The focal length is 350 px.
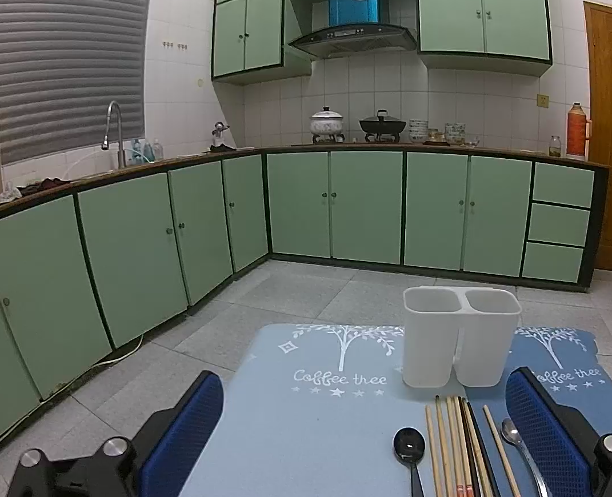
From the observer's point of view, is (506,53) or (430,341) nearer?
(430,341)

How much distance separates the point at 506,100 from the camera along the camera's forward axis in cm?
195.3

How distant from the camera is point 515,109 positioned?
194.0 cm

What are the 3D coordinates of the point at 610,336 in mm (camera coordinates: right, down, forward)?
(1447, 410, 1171)

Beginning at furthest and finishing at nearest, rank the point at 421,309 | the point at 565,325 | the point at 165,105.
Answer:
the point at 165,105 > the point at 565,325 > the point at 421,309

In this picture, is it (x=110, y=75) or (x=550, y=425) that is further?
(x=110, y=75)

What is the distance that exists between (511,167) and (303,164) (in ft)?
4.116

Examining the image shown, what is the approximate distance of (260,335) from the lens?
1.937ft

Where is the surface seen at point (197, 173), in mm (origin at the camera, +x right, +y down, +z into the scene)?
(-575, -391, 1747)

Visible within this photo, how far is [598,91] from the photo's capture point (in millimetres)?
1594

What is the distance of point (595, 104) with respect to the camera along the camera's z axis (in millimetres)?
1639

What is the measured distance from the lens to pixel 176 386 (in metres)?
1.222

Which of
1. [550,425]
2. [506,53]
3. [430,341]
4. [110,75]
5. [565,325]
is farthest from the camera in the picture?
[110,75]

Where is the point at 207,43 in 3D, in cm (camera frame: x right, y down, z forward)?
(-82.4, -157.5, 231.1)

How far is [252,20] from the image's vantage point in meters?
2.145

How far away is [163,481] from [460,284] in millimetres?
2045

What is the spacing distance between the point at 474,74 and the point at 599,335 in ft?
6.041

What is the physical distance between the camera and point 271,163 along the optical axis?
2.296 metres

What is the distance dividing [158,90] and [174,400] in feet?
6.181

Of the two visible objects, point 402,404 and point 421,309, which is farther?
point 421,309

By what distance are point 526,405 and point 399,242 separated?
2.048 meters

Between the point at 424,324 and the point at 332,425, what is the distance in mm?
167

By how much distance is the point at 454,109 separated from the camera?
7.019ft
